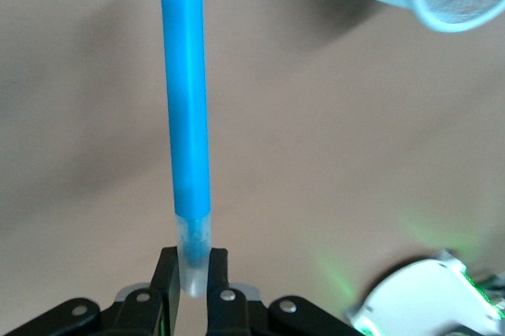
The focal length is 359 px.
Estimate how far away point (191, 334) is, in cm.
44.6
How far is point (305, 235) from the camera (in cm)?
41.0
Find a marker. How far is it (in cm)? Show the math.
Pixel: (186, 126)
Edge pixels: (169, 130), (207, 127)
Size in the image = sqrt((207 - 169)**2 + (130 - 127)**2) = 38 px
Actual size ~ 1.4 cm
Distance from the camera = focal length * actual size / size in the image = 359 * 1.4 / 38 = 13.2 cm
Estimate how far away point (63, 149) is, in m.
0.267
